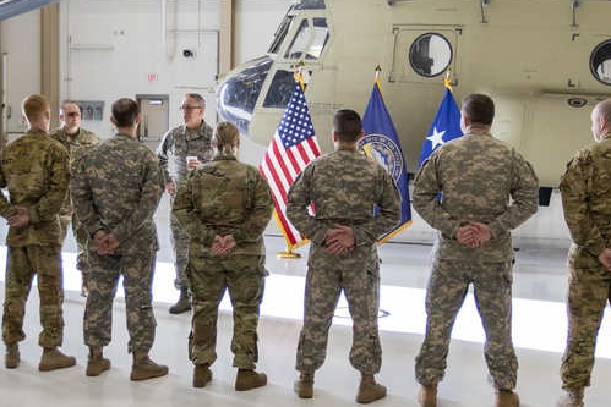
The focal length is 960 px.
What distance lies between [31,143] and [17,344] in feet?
4.53

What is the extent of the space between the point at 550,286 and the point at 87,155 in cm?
548

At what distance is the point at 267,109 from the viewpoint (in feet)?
35.4

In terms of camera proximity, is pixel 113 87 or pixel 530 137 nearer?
pixel 530 137

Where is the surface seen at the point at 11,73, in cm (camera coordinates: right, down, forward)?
(-712, -315, 2307)

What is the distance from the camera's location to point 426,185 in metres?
5.36

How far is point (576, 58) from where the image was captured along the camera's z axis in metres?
9.90

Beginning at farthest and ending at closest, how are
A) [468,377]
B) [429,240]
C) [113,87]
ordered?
[113,87], [429,240], [468,377]

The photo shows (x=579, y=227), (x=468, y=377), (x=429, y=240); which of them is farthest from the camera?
(x=429, y=240)

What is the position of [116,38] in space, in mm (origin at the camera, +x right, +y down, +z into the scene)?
(-4343, -3804, 22042)

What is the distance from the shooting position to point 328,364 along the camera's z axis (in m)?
6.42

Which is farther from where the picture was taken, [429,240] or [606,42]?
[429,240]

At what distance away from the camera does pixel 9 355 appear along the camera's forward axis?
6.05m

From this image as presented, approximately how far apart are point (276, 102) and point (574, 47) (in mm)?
3186

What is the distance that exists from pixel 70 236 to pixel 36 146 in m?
6.75

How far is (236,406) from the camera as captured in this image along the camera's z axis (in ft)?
17.8

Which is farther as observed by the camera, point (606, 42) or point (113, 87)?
point (113, 87)

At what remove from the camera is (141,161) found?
228 inches

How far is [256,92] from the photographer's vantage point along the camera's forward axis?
11.0 m

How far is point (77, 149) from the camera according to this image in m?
7.85

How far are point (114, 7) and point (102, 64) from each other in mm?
1317

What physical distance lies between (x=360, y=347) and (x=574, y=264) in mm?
1262

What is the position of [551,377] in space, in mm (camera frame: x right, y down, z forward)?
(1590, 1127, 6337)
